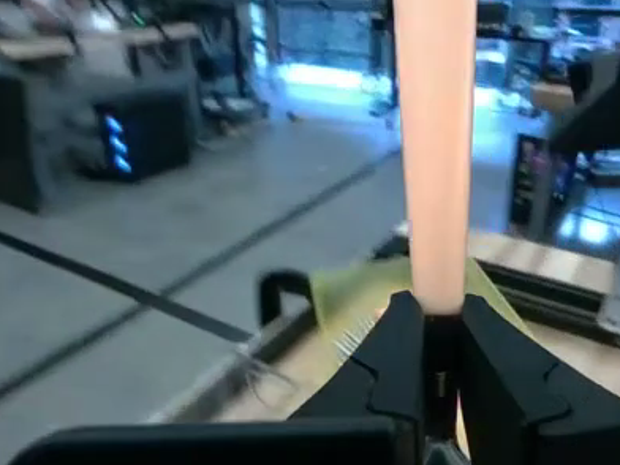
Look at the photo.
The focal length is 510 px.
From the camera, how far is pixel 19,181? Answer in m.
3.09

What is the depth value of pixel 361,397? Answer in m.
0.06

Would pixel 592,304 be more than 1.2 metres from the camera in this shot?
no

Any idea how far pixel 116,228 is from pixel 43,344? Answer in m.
0.93

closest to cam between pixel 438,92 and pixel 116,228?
pixel 438,92

